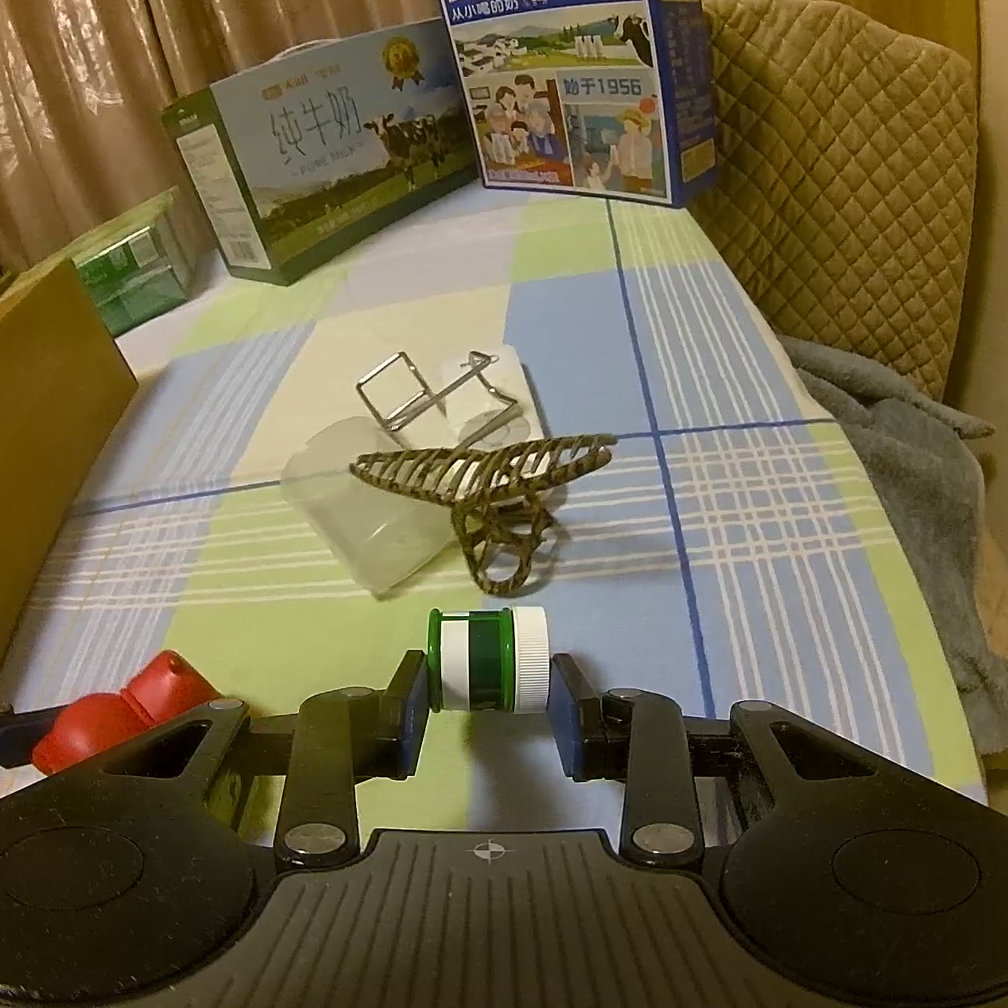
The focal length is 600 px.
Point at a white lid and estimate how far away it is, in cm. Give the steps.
Position in the image: (531, 643)
Opposite edges: (530, 606), (532, 713)
Span in pixels = sqrt((532 - 530)^2 + (713 - 606)^2) = 107 px
True span: about 2.6 cm
Depth = focal length * true span / span in pixels = 600 * 2.6 / 107 = 14.6 cm
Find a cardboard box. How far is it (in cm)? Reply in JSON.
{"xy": [584, 73], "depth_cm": 38.6}
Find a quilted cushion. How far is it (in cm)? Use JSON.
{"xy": [836, 213], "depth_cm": 49.8}
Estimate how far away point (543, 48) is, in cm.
38.6
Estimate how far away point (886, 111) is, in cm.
40.3
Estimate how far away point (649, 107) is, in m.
0.377
